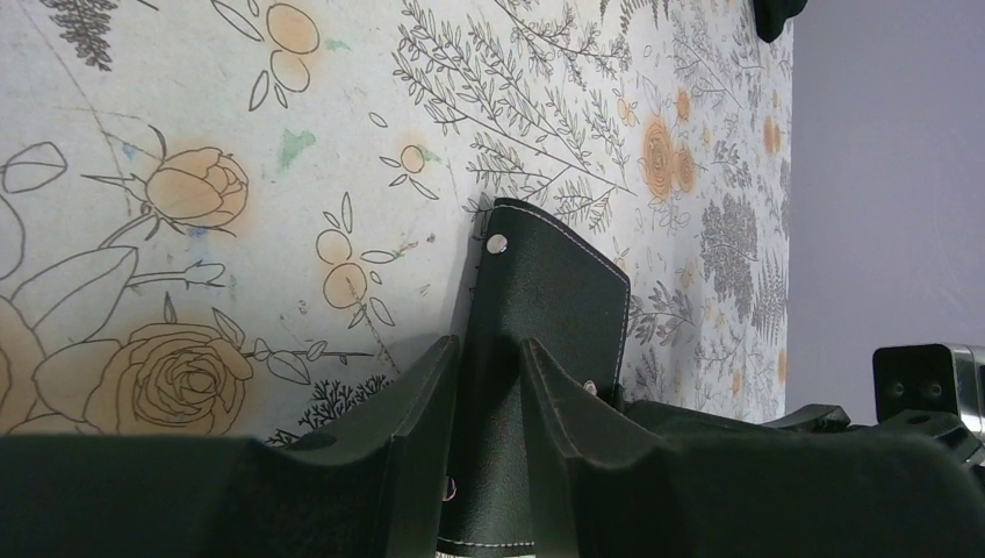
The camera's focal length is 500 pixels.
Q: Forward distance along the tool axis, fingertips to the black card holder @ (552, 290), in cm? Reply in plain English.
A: The along-axis distance from the fingertips to the black card holder @ (552, 290) works out to 2.6 centimeters.
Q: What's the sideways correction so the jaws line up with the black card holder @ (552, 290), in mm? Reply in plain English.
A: Relative to the jaws, the side-to-side position of the black card holder @ (552, 290) is 21 millimeters right.
